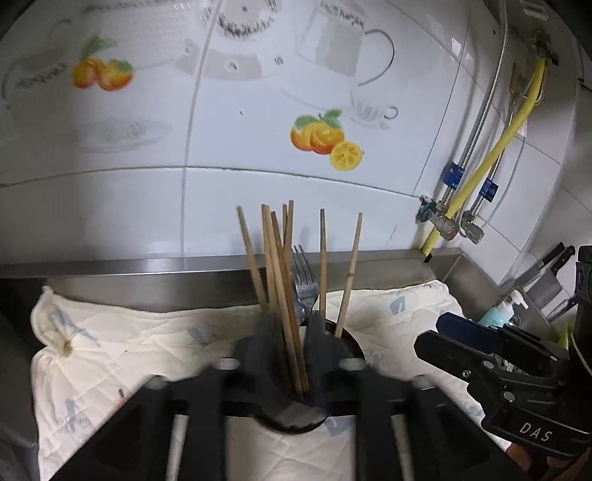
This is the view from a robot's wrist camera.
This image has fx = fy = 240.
**Question:** am i right that the spot at pixel (434, 255) is further from camera than the spot at pixel (177, 111)
(Y/N)
**Answer:** Y

**Question:** How far back from the lens is the spot at pixel (151, 100)? Report lengths in meters. Tell me briefly.
**Answer:** Estimated at 0.155 metres.

**Question:** How far is the spot at pixel (492, 294) from where the picture was taken? Report lengths in meters. Tell me briefly.
**Answer:** About 0.446 metres from the camera.

**Question:** Now find how far the spot at pixel (172, 130) is from the spot at pixel (151, 100). Report lengths in meters. Tell me briefly.
**Answer:** roughly 0.036 metres

